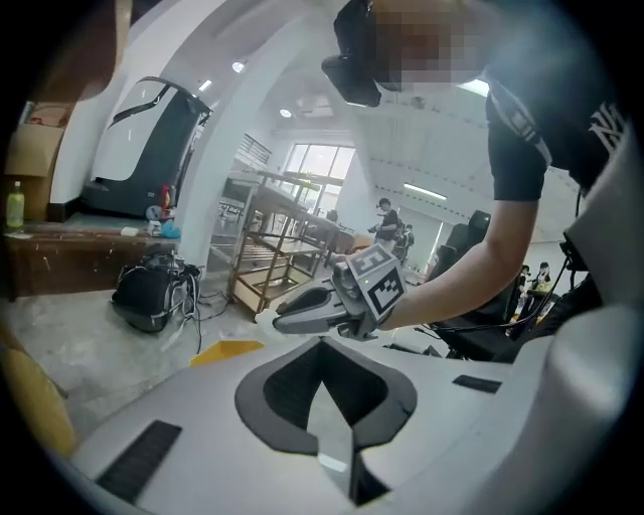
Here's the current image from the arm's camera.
Judging by depth only, is the point at (258, 333) nearer to the viewer than the point at (274, 190)? Answer yes or no. Answer: yes
How far away does the point at (261, 309) sit from the point where this was shot, in cm? Roughly is fine. Use a full sentence. Answer: The distance between the camera and the point at (261, 309) comes out to 79 cm.
Can you estimate how far the point at (261, 309) is from the point at (456, 196), in cm? Roughly is fine. Use a full sentence. Answer: Between the point at (456, 196) and the point at (261, 309), the distance is 517 cm.
Is the point at (456, 196) farther from the camera than the point at (393, 201), or is it the other way around? Use a full sentence. Answer: Of the two, the point at (456, 196) and the point at (393, 201), the farther is the point at (393, 201).
Of the point at (196, 201) and the point at (339, 135), which lies nearer to the camera? Use a full sentence. Answer: Depth-wise, of the point at (196, 201) and the point at (339, 135), the nearer is the point at (196, 201).
How much distance lies between the point at (274, 190) and the point at (339, 135), point to point, in cm? Roughly is fine. Use a full sentence. Answer: The vector from the point at (274, 190) to the point at (339, 135) has a length of 613 cm.
What is the true 3D distance from the point at (196, 201) to the point at (258, 333), in cm? Roughly is fine. Use a full sentence. Answer: The point at (196, 201) and the point at (258, 333) sit about 84 cm from each other.
